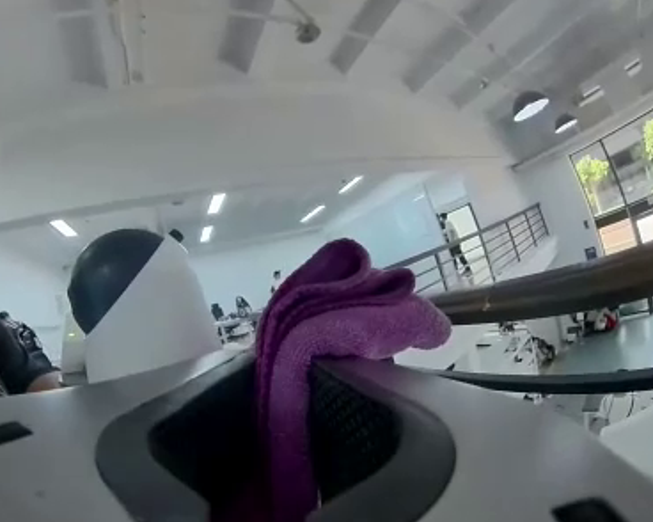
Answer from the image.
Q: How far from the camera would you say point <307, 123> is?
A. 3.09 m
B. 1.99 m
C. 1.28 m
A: A.
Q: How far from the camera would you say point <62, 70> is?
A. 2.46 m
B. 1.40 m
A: B.
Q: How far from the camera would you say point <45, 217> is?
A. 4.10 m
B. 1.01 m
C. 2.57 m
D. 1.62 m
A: D.
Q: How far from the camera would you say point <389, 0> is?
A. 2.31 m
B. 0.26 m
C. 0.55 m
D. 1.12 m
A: A.
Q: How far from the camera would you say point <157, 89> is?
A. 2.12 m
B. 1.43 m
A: A.
